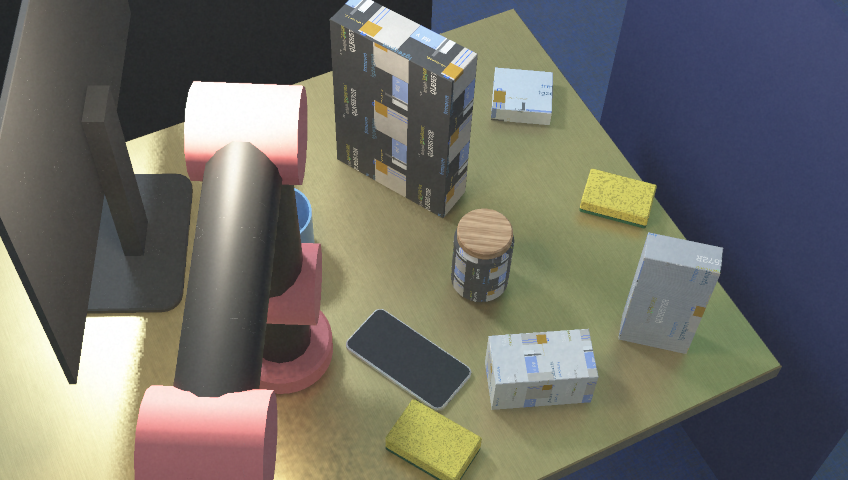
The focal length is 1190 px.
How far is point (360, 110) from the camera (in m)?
1.554
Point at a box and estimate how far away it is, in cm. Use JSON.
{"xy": [670, 292], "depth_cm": 141.2}
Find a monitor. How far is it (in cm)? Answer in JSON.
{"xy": [73, 175], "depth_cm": 130.9}
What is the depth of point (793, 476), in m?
2.069
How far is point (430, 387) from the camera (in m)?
1.468
